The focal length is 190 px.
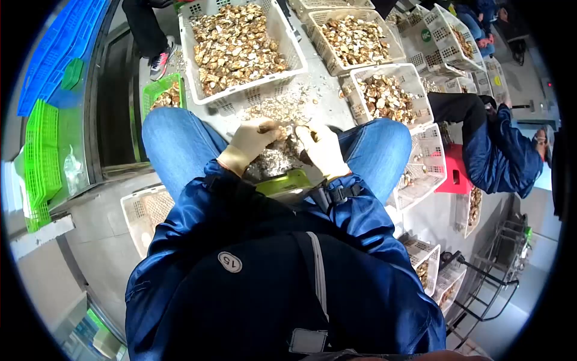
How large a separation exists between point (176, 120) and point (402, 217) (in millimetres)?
1179

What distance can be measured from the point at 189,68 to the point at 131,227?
74.2 cm

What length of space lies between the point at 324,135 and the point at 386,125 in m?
0.16

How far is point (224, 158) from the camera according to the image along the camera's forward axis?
0.33 metres

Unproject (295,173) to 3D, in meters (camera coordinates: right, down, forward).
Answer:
(0.051, -0.002, 0.759)

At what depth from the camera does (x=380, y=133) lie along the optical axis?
1.253 ft

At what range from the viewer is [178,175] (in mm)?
337

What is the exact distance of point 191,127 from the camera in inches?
14.38

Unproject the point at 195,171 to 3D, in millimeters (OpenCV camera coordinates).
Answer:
(-185, -5, 357)

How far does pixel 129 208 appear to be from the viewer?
2.142 ft

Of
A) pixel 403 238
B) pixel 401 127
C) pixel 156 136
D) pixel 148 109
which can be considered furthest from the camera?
pixel 403 238

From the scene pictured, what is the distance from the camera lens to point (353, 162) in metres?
0.42

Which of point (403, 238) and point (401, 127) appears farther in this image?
point (403, 238)

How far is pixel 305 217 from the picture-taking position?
1.232ft

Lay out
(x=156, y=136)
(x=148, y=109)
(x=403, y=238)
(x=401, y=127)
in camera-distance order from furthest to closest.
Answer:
(x=403, y=238) → (x=148, y=109) → (x=401, y=127) → (x=156, y=136)

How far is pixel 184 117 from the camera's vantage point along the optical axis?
1.179 feet

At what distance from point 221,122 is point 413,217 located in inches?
47.69

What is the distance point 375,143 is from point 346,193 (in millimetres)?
141

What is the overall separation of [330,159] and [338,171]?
0.101ft

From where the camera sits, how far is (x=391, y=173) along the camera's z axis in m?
0.37

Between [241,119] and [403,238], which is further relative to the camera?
[403,238]

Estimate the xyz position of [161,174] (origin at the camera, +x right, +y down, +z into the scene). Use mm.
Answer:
(-265, 0, 341)

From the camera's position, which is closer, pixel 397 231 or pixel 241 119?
pixel 241 119
